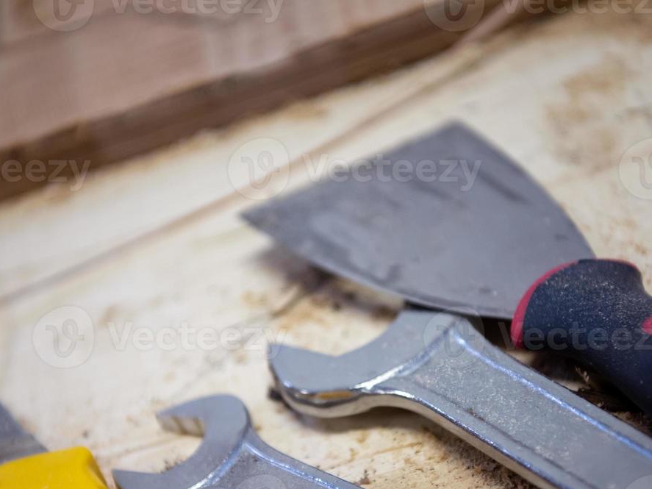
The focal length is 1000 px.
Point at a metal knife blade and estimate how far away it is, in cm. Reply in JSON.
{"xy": [431, 223], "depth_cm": 28.0}
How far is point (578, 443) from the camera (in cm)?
21.6
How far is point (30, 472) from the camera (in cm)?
24.9
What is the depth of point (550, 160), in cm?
30.2
